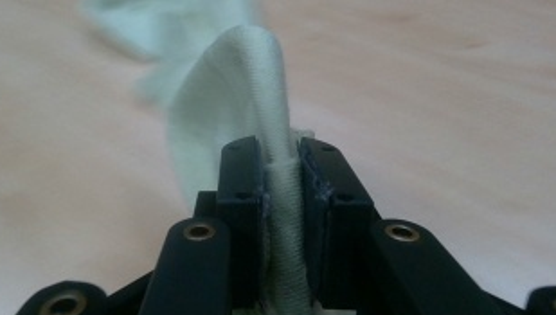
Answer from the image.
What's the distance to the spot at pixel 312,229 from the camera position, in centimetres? 8.5
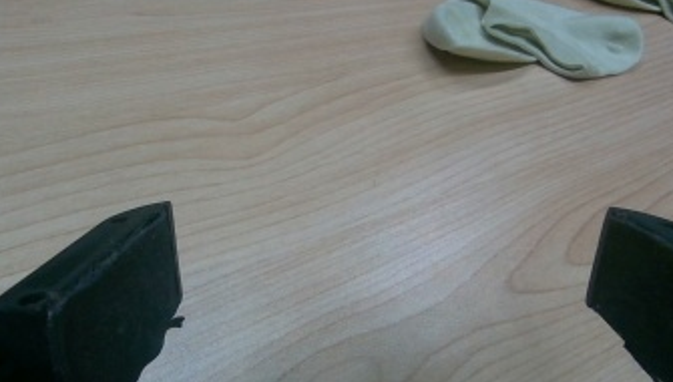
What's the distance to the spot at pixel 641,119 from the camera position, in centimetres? 22.4
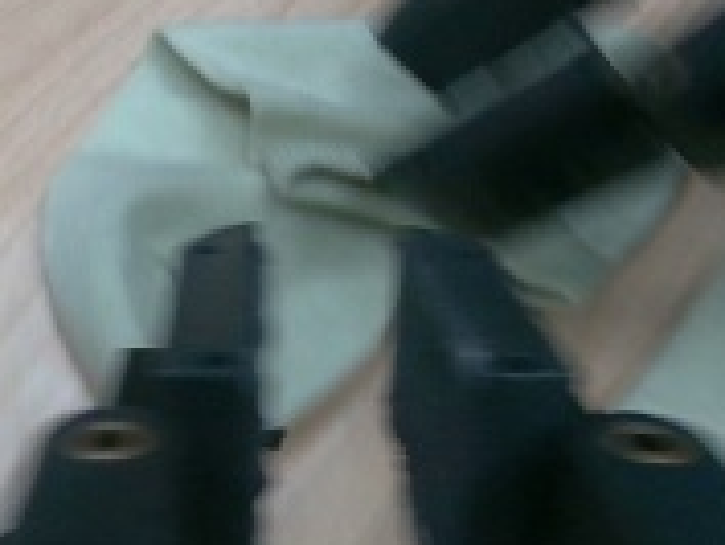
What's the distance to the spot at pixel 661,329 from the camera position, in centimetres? 18.1
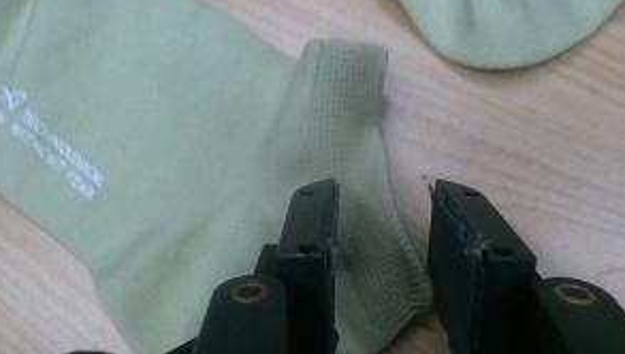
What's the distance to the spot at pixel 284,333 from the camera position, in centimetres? 5.9
